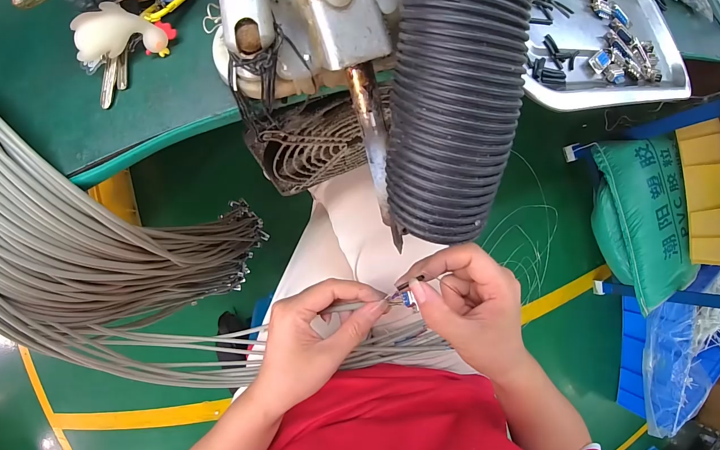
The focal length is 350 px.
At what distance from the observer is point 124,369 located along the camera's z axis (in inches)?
10.73

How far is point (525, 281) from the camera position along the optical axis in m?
0.975

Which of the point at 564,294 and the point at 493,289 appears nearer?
the point at 493,289

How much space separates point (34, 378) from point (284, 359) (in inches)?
49.87

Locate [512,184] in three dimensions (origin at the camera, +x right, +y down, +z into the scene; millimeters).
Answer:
(477, -122, 999)

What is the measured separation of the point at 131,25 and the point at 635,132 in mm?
1375

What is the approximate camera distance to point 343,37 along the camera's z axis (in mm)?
123

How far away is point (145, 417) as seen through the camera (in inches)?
29.27

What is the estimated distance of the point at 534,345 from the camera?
1.052m

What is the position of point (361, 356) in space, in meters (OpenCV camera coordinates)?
(0.004, 0.153, 0.385)

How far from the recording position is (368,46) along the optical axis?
0.127m

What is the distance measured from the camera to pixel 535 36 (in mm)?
191

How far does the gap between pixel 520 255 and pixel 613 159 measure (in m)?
0.407

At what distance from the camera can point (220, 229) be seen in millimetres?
527

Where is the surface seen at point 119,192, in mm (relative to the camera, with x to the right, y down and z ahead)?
(-616, -86, 736)

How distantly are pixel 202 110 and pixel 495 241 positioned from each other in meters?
0.952

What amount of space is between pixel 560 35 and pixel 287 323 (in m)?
0.286

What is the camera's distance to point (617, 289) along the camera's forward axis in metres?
0.930

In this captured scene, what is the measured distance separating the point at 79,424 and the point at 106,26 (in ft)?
4.133
